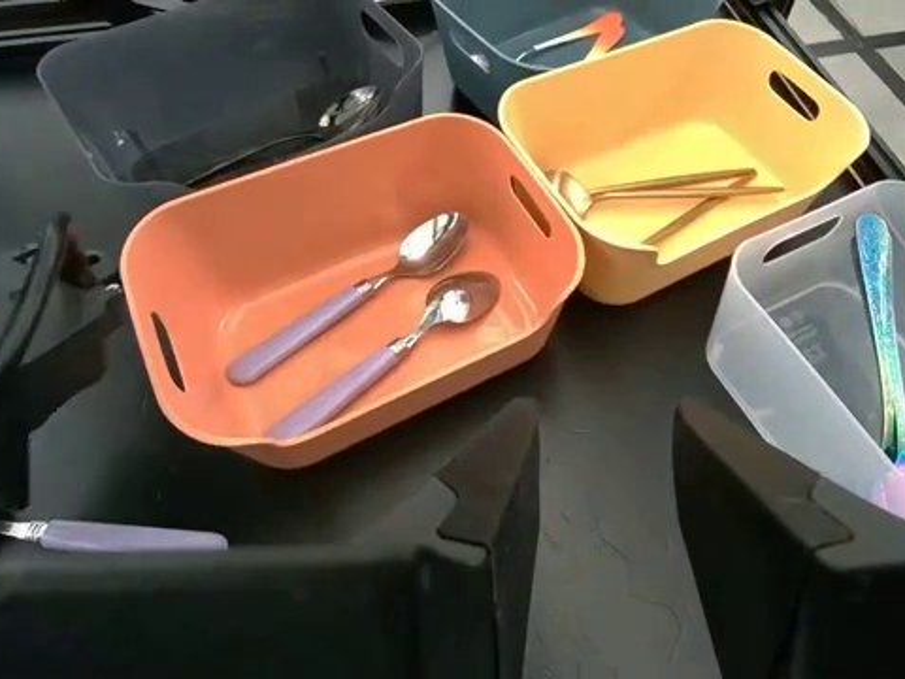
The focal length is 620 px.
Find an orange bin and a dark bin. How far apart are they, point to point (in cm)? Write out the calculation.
Orange bin: at (189, 283), depth ≈ 33.3 cm
Dark bin: at (112, 85), depth ≈ 38.5 cm
Gap in the image plane ≈ 15.3 cm
Depth gap = 38.5 - 33.3 = 5.2 cm
Total distance = √(gap in the image plane² + depth gap²) = √(15.3² + 5.2²) = 16.2 cm
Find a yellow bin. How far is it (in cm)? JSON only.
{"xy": [828, 131], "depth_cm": 39.3}
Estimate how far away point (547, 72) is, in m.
0.375
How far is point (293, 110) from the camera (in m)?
0.466
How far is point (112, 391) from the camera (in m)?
0.343
